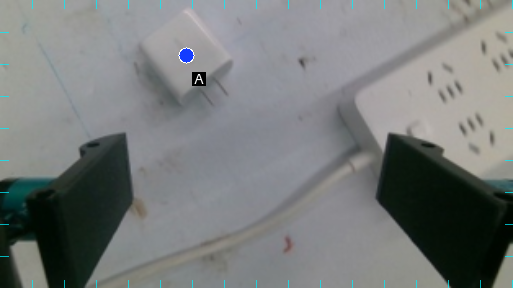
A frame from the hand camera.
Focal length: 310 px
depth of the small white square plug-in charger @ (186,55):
20.6 cm
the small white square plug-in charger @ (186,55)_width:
4.7 cm
